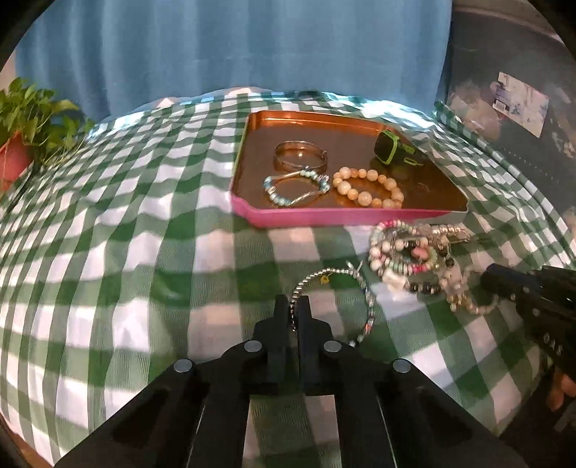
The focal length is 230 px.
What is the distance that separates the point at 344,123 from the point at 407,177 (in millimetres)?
166

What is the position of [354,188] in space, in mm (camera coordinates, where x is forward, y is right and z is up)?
(216, 66, 45)

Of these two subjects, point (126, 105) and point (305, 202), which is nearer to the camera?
point (305, 202)

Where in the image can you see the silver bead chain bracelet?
[326,273]

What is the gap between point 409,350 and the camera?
0.11 meters

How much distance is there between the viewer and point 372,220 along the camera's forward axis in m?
0.17

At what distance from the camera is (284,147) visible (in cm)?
26.5

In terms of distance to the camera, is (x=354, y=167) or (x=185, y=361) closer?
(x=185, y=361)

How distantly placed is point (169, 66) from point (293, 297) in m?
0.57

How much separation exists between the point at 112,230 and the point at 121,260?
1.78 inches

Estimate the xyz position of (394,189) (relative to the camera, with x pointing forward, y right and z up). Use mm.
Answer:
(207, 107, 46)

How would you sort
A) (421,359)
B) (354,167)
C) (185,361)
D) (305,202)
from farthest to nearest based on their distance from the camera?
(354,167), (305,202), (421,359), (185,361)

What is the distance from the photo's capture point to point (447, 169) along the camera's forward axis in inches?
11.19

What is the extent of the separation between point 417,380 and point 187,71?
1.954 ft

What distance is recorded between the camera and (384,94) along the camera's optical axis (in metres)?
0.45

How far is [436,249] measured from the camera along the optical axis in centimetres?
15.3

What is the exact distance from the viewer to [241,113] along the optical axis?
373mm

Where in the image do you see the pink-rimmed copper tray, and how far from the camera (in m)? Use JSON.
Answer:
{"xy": [326, 216], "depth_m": 0.170}

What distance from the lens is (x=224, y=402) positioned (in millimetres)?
50
